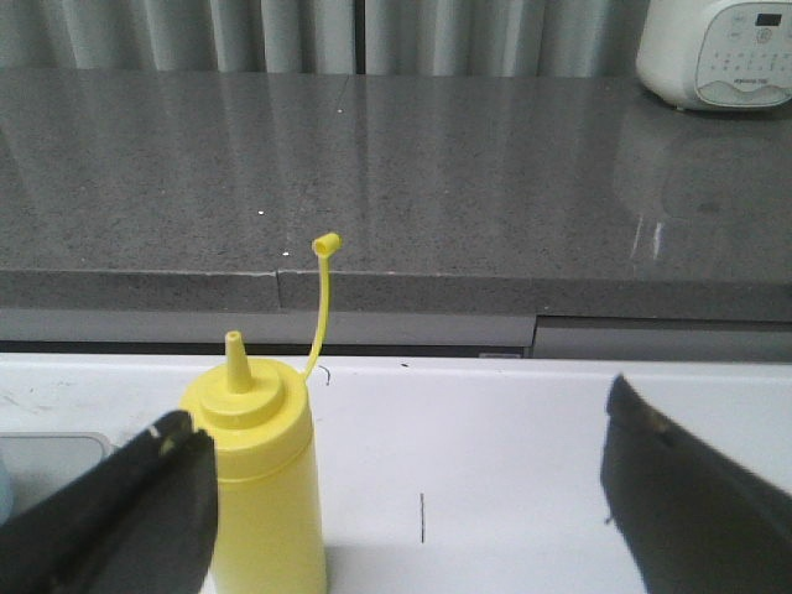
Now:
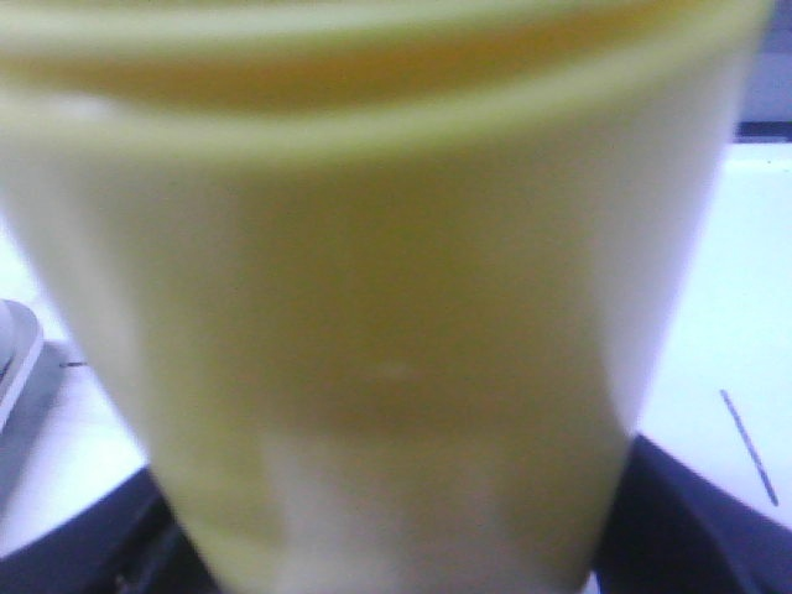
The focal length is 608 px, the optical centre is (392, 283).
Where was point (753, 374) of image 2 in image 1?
[443, 487]
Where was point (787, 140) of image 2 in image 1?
[526, 353]
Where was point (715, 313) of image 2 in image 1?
[440, 456]
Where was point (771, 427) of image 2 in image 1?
[439, 511]
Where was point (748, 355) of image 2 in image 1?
[445, 478]
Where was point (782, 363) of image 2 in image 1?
[459, 482]
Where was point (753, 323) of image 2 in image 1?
[455, 462]
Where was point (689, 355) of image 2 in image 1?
[418, 477]
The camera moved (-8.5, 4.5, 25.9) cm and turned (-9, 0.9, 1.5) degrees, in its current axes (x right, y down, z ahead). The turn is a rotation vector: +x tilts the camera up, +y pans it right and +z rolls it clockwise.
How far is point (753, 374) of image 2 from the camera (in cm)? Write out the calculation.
Match in image 1: (443, 487)
Lens distortion: small
Without the rotation = (443, 487) rotated by (9, -0.9, -1.5) degrees = (435, 384)
Disparity in x = 435 − 753 = -318 px
Pixels from centre = 435 − 392 = 43 px
Depth = (focal length × move right − pixels from centre × move ahead) / disparity = (608 × (-8.5) − 43 × 25.9) / (-318) = (-5168 − 1113.7) / (-318) = -6281.7 / (-318) = 19.8 cm
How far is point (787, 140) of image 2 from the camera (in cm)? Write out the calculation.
Match in image 1: (526, 353)
Lens distortion: small
Without the rotation = (526, 353) rotated by (9, -0.9, -1.5) degrees = (516, 254)
Disparity in x = 516 − 787 = -271 px
Pixels from centre = 516 − 392 = 124 px
Depth = (focal length × move right − pixels from centre × move ahead) / disparity = (608 × (-8.5) − 124 × 25.9) / (-271) = (-5168 − 3211.6) / (-271) = -8379.6 / (-271) = 30.9 cm
